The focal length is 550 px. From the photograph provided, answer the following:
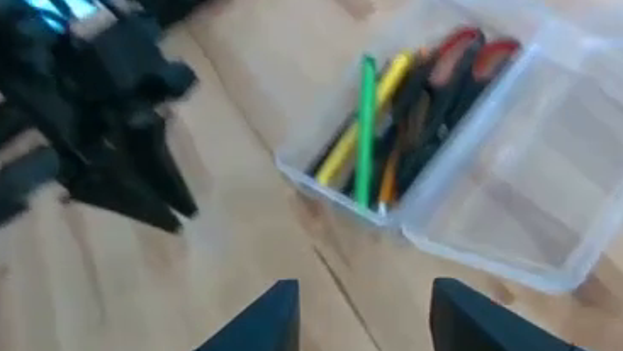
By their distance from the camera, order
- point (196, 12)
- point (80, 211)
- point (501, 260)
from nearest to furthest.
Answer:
point (501, 260) < point (80, 211) < point (196, 12)

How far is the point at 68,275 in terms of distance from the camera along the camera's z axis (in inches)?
19.77

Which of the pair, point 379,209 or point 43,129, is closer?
point 43,129

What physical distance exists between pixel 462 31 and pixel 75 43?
0.974 feet

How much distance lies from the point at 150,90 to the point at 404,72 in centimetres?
20.0

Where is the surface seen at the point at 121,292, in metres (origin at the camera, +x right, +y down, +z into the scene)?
(-0.159, 0.099, 0.463)

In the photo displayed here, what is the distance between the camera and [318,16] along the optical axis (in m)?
0.584

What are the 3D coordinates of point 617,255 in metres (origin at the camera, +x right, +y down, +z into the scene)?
(0.179, 0.047, 0.317)

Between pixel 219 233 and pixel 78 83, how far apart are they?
16.1cm

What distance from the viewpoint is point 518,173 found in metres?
0.377

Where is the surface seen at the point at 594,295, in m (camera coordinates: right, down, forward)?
(0.162, 0.069, 0.308)

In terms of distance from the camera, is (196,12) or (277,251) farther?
(196,12)

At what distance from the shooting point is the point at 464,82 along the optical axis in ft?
1.425

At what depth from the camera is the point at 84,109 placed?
0.365m

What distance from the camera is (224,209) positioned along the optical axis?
0.472 m

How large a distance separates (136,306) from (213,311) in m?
0.077

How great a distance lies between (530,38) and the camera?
447mm

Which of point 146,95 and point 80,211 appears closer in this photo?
point 146,95

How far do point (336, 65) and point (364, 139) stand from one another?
0.422ft

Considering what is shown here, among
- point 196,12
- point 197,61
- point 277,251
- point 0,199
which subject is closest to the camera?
point 0,199

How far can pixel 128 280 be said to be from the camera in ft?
1.538

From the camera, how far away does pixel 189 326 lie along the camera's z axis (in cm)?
41.3

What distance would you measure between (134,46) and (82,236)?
0.812 ft
